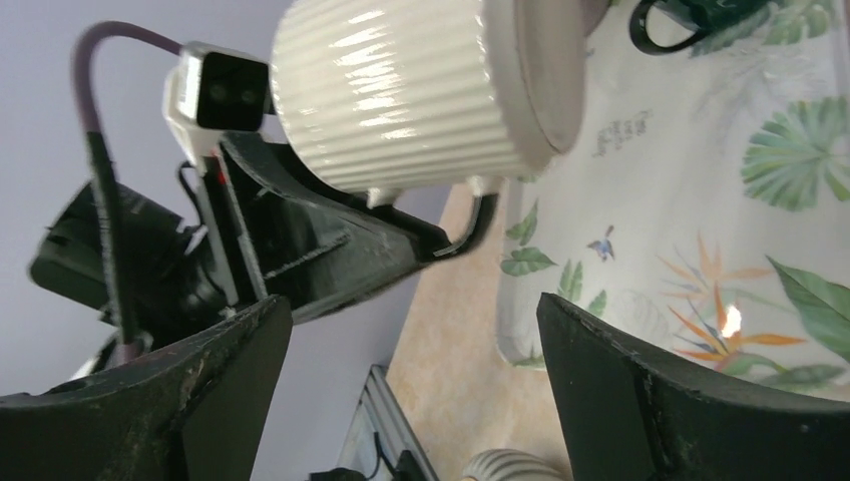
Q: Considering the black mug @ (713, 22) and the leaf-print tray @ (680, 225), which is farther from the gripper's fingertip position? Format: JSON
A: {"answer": "black mug"}
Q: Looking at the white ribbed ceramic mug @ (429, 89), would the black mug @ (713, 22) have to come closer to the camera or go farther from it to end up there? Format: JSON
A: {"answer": "closer"}
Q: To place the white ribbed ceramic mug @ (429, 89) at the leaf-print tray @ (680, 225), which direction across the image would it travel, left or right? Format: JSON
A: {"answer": "right"}
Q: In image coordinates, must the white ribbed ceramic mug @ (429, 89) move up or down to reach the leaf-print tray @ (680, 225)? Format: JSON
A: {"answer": "down"}
